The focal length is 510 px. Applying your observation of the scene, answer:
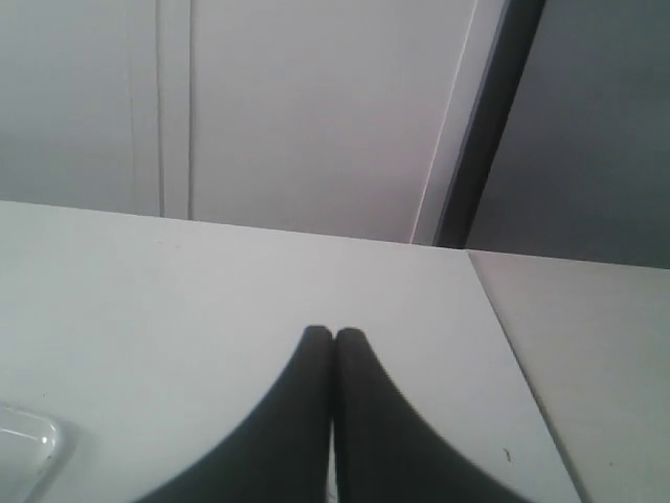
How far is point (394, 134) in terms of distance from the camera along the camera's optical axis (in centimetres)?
111.1

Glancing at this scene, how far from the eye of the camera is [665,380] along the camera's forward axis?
1.925ft

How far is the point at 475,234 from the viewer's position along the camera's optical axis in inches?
46.90

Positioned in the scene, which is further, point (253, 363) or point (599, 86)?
point (599, 86)

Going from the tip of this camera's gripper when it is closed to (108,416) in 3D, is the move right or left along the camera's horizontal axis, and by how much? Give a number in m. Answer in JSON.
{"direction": "left", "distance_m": 0.197}

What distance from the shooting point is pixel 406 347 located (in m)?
0.578

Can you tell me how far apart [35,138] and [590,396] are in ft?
3.619

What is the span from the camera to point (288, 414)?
7.9 cm

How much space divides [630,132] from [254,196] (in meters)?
0.776

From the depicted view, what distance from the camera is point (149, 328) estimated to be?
1.821ft

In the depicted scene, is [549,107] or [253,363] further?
[549,107]

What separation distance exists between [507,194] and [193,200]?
698mm

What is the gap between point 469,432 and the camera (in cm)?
49.0

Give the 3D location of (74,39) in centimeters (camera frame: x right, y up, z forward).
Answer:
(-49.0, 35.9, 98.8)

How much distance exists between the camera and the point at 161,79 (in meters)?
1.029

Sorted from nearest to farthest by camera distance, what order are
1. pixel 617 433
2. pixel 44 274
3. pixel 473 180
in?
pixel 617 433
pixel 44 274
pixel 473 180

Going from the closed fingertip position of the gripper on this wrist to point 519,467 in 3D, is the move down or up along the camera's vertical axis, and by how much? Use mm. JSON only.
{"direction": "down", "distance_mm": 180}

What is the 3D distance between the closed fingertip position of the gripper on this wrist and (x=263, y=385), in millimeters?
411

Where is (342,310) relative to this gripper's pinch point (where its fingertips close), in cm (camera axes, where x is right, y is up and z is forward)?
(1.2, -6.6, 49.9)

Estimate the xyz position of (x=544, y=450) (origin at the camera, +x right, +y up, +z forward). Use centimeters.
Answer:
(19.6, -20.5, 48.2)

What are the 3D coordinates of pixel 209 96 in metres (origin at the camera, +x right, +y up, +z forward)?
(-0.251, 0.268, 1.054)

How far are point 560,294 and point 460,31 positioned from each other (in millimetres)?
561

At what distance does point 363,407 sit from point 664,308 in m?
0.775

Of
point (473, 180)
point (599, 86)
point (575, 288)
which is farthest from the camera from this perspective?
point (473, 180)

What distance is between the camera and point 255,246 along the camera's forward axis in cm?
71.2

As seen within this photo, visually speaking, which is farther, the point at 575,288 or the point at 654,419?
the point at 575,288

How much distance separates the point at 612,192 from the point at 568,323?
518mm
